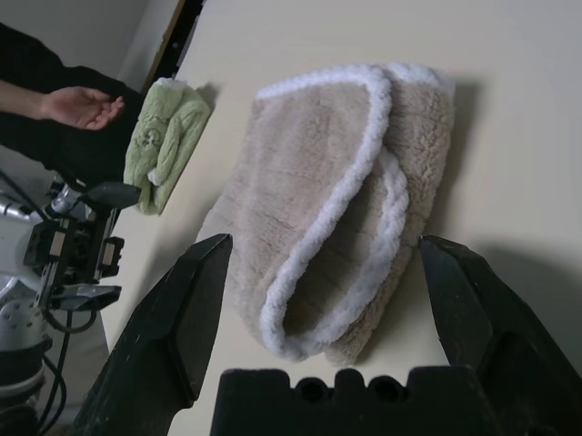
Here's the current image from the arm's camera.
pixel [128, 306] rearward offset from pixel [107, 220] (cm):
12.6
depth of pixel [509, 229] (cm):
12.8
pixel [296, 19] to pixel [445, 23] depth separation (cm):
15.4
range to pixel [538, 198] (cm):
12.4
